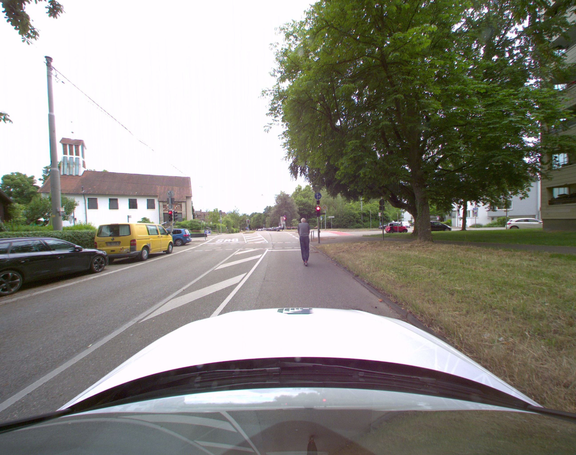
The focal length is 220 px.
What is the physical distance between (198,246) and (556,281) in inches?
789

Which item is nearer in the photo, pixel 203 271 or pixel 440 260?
pixel 440 260

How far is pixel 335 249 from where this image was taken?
11472 millimetres

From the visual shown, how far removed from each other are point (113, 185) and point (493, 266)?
59.8m

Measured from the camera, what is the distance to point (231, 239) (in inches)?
1041

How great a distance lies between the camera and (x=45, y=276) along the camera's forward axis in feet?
20.9

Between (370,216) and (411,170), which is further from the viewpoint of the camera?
(370,216)

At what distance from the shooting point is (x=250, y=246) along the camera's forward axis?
57.1 ft

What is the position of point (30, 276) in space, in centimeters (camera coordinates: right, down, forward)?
(-720, 136, 593)

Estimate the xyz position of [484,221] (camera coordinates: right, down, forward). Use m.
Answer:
(35.26, -0.83, 39.46)

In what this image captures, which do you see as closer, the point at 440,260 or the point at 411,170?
the point at 440,260

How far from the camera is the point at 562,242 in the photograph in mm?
9064

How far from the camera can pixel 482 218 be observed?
130ft

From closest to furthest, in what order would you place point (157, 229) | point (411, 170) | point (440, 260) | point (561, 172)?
point (440, 260)
point (411, 170)
point (157, 229)
point (561, 172)

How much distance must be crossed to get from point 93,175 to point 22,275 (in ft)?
182

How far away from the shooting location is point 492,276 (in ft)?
14.4

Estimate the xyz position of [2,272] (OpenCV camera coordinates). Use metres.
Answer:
(-7.23, 1.15, 5.38)

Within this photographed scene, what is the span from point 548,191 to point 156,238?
27927mm

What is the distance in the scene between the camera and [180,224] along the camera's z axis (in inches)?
1681

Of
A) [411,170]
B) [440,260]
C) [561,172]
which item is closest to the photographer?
[440,260]

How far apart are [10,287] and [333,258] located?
989 cm

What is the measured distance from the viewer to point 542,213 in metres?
17.0

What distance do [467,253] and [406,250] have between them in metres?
1.88
